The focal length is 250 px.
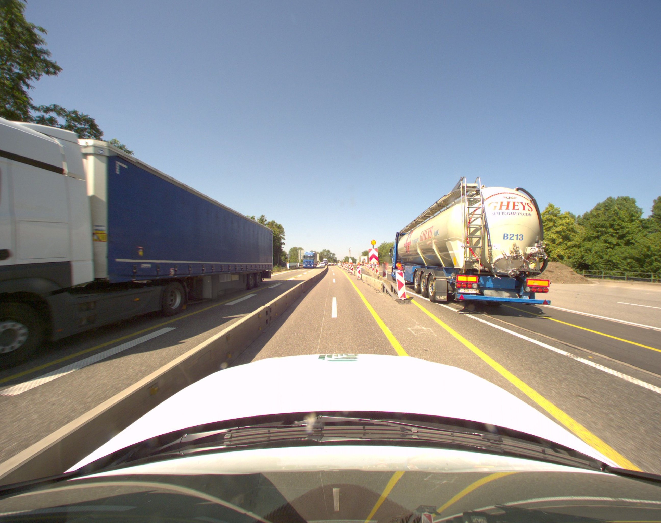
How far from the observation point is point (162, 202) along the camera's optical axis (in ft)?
22.1

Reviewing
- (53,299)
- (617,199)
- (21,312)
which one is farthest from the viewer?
(617,199)

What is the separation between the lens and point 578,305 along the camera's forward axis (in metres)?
9.89

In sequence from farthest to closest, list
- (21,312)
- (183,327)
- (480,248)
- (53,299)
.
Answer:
(480,248) → (183,327) → (53,299) → (21,312)

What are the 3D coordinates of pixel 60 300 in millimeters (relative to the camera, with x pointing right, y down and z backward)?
(-4845, 699, -4366)

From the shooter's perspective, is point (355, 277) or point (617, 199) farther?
point (617, 199)

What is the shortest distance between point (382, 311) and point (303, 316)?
2460 millimetres

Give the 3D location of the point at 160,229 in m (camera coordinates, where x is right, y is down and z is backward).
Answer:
(-4.70, -0.79, -6.63)

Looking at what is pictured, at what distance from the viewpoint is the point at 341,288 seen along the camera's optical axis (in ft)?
47.5

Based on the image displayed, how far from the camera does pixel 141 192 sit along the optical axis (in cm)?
603

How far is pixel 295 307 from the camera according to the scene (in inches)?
336

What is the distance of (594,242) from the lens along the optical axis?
1214 inches

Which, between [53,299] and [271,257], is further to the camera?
[271,257]

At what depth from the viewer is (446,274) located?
841 centimetres

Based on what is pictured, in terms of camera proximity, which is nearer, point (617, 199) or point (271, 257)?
point (271, 257)

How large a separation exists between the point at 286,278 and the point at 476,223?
808 inches

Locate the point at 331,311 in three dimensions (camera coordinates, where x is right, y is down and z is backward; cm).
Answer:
(-12, 158, -776)

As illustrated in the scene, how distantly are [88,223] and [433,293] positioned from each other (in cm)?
953

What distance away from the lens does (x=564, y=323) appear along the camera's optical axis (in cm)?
632

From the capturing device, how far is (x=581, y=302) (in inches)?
416

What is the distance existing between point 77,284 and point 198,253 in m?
4.01

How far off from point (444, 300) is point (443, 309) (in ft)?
1.21

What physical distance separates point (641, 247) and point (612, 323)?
107ft
